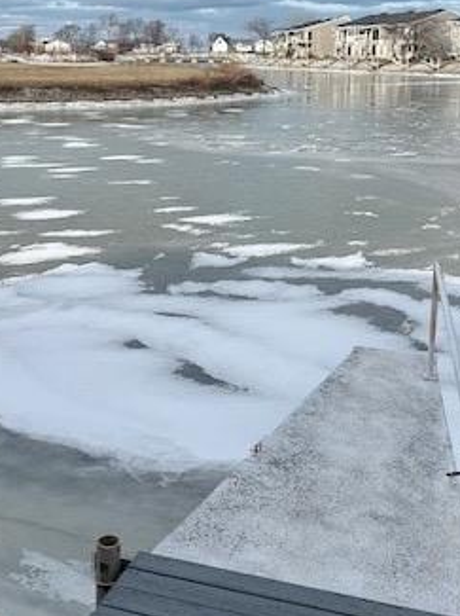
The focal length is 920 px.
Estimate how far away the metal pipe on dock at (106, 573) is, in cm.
302.9
